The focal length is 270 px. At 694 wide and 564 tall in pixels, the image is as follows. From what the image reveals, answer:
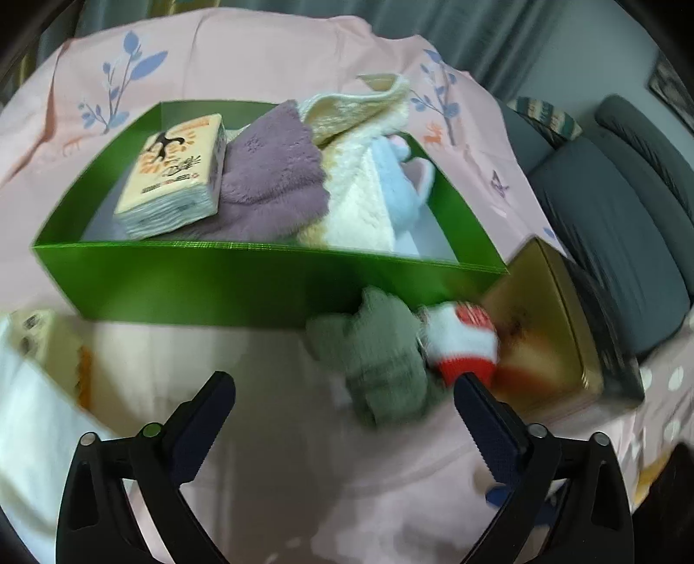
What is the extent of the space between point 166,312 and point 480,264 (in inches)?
7.74

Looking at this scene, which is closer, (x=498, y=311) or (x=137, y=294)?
(x=137, y=294)

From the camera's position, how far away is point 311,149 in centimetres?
12.0

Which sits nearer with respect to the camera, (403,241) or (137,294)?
(137,294)

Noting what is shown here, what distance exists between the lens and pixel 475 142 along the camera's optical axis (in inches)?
16.46

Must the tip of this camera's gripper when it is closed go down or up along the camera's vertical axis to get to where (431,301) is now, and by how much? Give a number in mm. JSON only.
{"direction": "up", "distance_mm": 32}

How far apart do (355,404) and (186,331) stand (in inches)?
4.23

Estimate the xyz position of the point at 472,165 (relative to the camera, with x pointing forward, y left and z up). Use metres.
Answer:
(0.414, -0.238, 0.245)

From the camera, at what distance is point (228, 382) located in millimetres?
97

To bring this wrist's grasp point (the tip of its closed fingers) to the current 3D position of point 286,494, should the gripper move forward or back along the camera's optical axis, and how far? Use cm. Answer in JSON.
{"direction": "back", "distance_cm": 2.6}

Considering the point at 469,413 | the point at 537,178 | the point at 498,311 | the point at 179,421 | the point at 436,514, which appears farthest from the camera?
the point at 537,178

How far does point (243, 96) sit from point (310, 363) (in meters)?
0.392

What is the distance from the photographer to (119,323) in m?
0.122

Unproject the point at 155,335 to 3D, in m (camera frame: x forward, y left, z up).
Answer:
(0.128, 0.111, -0.023)

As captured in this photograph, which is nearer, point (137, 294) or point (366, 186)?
point (137, 294)

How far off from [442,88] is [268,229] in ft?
1.668

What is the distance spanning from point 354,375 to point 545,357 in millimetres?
112

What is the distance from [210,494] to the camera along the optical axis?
0.092 meters

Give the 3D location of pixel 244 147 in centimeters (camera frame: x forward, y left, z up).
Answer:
(11.8, 5.2, 7.8)

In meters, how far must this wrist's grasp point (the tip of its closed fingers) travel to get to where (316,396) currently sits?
0.028

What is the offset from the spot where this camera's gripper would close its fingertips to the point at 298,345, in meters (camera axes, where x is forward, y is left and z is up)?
(0.025, 0.027, 0.006)

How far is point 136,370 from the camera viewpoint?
11.3 cm

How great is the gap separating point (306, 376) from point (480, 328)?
0.359 ft

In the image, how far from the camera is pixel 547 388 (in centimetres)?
11.0

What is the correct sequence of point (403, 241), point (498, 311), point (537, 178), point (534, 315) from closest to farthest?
point (534, 315), point (498, 311), point (403, 241), point (537, 178)

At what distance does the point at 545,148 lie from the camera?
632 millimetres

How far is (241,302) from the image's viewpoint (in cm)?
12.5
